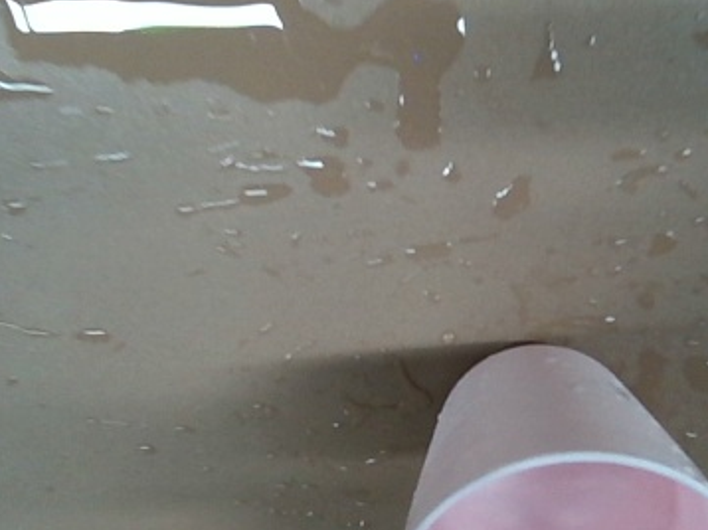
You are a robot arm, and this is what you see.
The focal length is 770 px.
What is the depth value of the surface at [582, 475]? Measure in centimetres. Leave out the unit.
21.5
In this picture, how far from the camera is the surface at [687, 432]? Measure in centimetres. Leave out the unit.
22.1
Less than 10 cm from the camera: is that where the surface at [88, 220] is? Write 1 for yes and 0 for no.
0
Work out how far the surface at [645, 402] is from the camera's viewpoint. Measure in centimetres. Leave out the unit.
21.9
